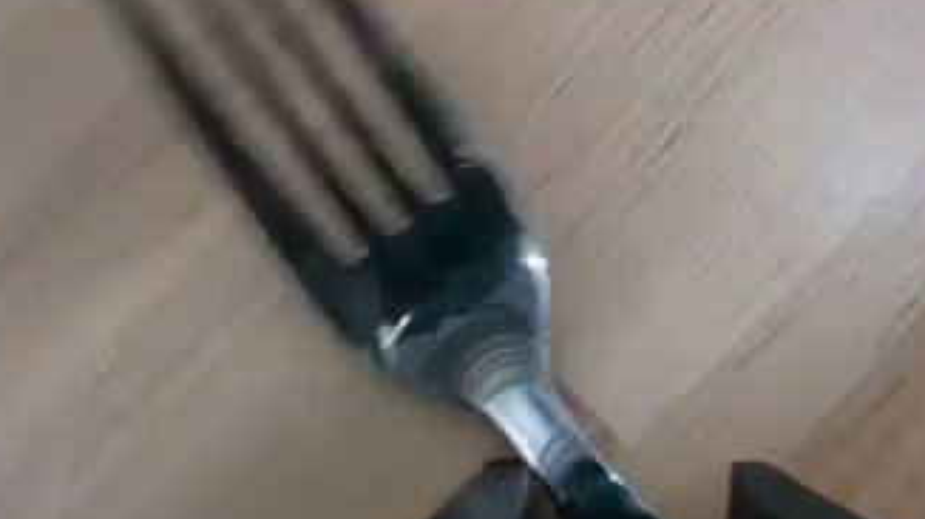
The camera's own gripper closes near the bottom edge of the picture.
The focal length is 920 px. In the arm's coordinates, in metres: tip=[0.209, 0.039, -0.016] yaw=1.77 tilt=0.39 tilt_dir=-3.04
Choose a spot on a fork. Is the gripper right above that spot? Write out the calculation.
Fork: at (327, 129)
Where the gripper would land: (641, 505)
Offset right in the picture ≈ -0.036 m
Offset up in the picture ≈ 0.043 m
Picture right, in the arm's axes = (cos(yaw), sin(yaw)) = (cos(1.77), sin(1.77)) = (-0.198, 0.980)
Picture up, in the arm's axes = (-sin(yaw), cos(yaw)) = (-0.980, -0.198)
Move = offset right × picture right + offset up × picture up = -0.036 × (-0.198, 0.980) + 0.043 × (-0.980, -0.198) = (-0.035, -0.044) m
Goal = tip + move = (0.209, 0.039) + (-0.035, -0.044) = (0.174, -0.005) m
Length of the move = √((-0.035)² + (-0.044)²) = 0.056 m
Lined up (within 0.02 m)? 0.056 ≥ 0.02, so no
